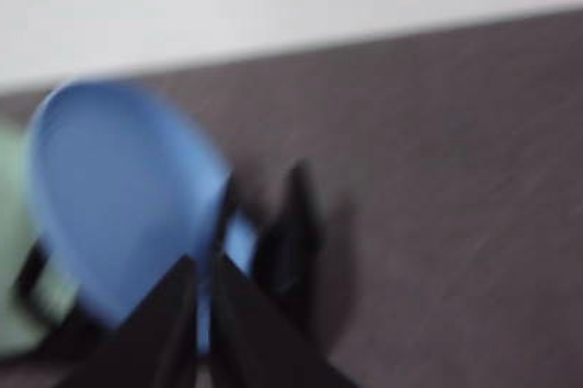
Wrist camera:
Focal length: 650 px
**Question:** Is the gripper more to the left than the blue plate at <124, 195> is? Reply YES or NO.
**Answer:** NO

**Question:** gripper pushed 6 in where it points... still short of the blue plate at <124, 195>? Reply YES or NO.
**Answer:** YES

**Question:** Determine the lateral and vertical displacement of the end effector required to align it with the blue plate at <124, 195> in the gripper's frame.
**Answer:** left 2.0 in and down 5.3 in

